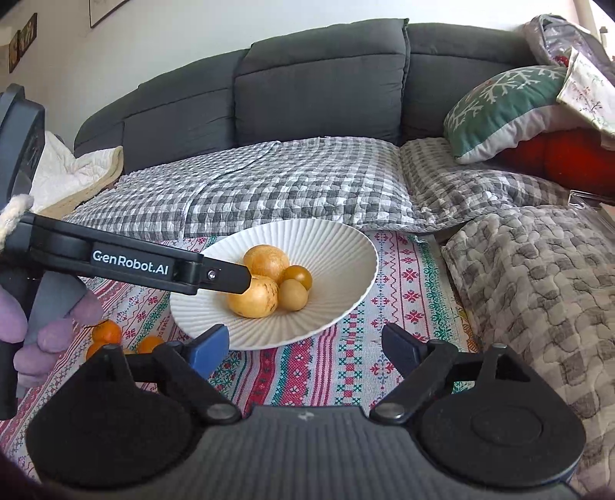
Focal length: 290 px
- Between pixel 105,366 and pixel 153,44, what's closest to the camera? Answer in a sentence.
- Of pixel 105,366 and pixel 153,44, the lower depth value goes to pixel 105,366.
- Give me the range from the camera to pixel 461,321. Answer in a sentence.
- The depth of pixel 461,321 is 0.227 m.
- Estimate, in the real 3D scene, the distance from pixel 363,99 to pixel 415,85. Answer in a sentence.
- Going straight from pixel 363,99 to pixel 415,85 covers 0.167 m.
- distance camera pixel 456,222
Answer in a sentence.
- Pixel 456,222 lies at roughly 0.301 m from the camera.
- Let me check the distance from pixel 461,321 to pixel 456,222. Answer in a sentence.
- Pixel 461,321 and pixel 456,222 sit about 0.129 m from each other.
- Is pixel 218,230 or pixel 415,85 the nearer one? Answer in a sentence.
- In the comparison between pixel 218,230 and pixel 415,85, the closer to the camera is pixel 218,230.
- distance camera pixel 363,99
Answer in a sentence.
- In camera coordinates, pixel 363,99 has a depth of 0.722 m.
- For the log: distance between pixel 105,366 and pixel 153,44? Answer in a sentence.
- Pixel 105,366 and pixel 153,44 sit about 1.596 m from each other.
